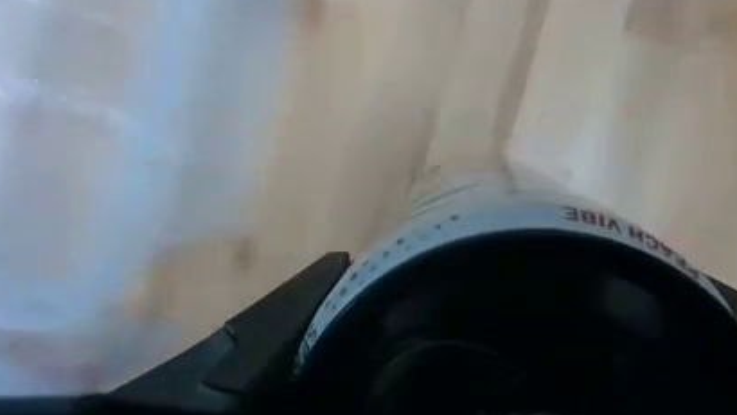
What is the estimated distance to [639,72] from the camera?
30.3 cm

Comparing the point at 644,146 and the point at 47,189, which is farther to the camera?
the point at 47,189

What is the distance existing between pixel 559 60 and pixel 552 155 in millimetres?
54

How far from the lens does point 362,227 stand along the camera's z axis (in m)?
0.331

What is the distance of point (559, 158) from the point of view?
12.29 inches

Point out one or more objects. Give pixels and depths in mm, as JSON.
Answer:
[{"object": "can", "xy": [540, 335], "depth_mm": 73}]

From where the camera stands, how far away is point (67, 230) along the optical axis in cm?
35.9

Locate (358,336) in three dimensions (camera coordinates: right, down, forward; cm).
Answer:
(-0.1, 1.7, 7.7)

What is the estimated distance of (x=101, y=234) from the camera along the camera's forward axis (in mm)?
356

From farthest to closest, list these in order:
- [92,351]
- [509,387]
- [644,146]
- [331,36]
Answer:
1. [92,351]
2. [331,36]
3. [644,146]
4. [509,387]

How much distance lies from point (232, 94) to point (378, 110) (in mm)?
84

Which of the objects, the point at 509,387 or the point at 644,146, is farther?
the point at 644,146

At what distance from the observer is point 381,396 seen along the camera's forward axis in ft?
0.250

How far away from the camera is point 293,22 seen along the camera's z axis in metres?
0.335

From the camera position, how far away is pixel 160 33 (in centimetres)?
34.8

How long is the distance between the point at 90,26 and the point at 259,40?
0.100m

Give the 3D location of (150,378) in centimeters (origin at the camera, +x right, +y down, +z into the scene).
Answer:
(-2.3, 1.8, 6.7)

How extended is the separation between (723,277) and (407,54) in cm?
21.5
